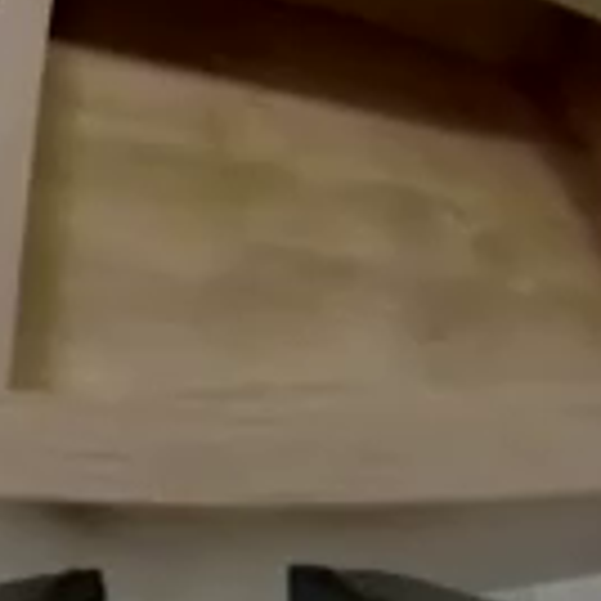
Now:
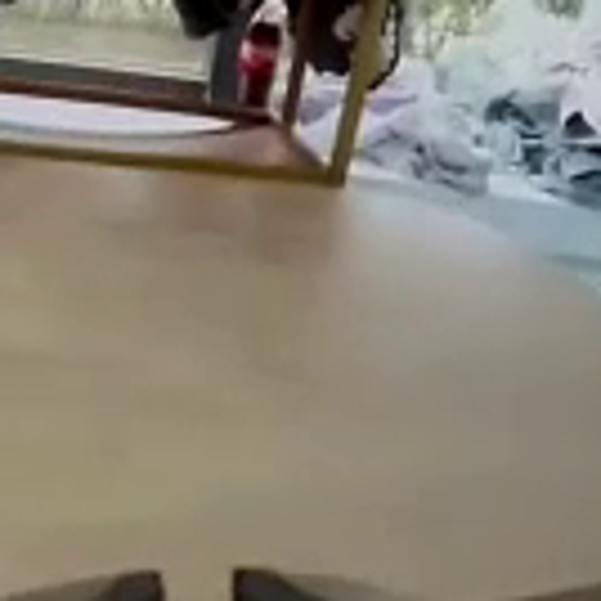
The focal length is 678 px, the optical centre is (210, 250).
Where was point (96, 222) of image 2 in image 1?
out of view
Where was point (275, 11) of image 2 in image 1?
out of view
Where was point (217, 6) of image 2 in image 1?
out of view
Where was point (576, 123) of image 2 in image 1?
out of view
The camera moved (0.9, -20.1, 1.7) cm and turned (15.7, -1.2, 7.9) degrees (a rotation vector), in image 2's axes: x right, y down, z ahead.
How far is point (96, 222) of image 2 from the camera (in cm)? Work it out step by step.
Same point in image 1: out of view, so can't triangulate
Estimated depth ≈ 52.8 cm
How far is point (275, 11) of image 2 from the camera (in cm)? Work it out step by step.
Same point in image 1: out of view, so can't triangulate
Estimated depth ≈ 99.3 cm
